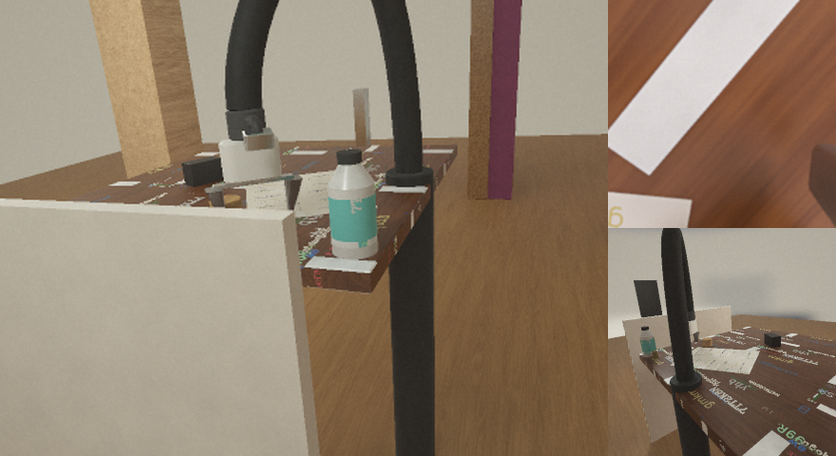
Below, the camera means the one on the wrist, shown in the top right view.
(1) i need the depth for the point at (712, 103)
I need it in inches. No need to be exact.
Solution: Somewhere near 5 in.
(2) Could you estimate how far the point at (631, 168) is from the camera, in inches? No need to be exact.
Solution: That's 5 in.
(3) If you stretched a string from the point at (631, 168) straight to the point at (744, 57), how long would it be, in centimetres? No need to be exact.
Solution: It's about 5 cm.
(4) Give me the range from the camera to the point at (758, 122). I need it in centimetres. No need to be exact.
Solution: Around 14 cm.
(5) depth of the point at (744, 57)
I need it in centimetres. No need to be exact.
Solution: About 13 cm.
